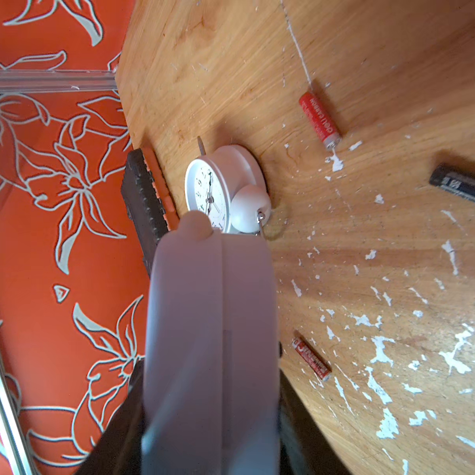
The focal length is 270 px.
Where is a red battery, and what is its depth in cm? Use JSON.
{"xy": [322, 122], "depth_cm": 21.6}
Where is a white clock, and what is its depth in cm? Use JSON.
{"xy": [225, 183], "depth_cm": 28.6}
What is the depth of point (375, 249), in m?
0.216
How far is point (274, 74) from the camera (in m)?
0.259
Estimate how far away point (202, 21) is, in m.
0.333
